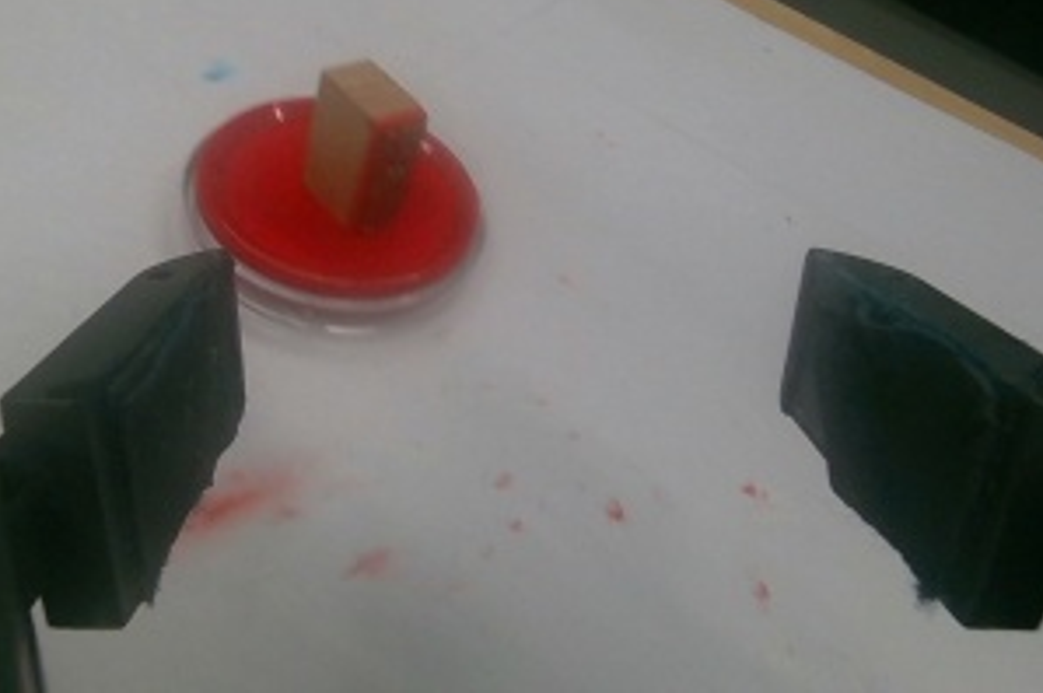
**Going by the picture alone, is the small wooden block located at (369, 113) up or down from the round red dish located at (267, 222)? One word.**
up

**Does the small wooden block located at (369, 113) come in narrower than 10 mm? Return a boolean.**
false

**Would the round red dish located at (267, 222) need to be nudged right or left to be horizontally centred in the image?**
right

